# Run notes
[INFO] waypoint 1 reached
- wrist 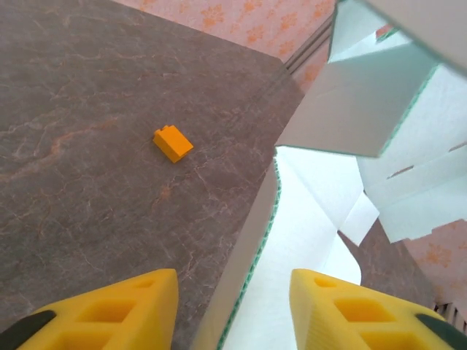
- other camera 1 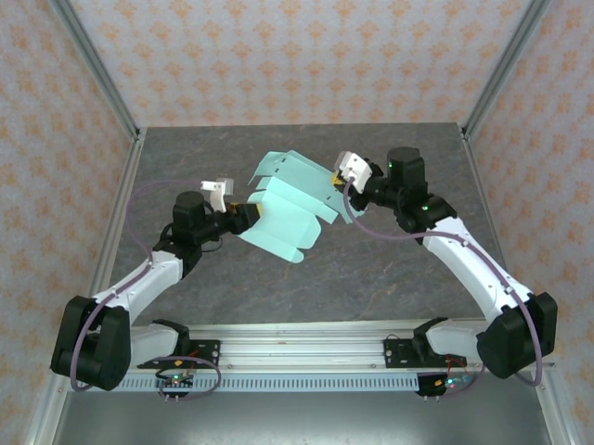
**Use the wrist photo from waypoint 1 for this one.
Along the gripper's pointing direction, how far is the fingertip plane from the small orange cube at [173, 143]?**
10.1 inches

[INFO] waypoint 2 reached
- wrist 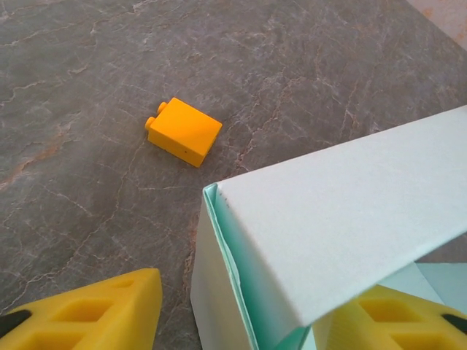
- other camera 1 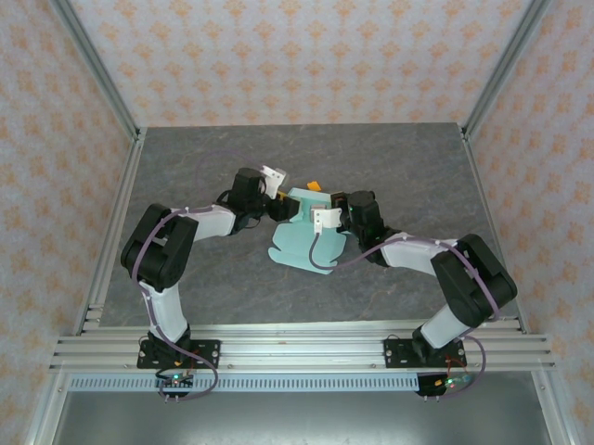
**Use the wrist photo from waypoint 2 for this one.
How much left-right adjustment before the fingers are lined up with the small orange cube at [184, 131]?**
1.3 inches to the left

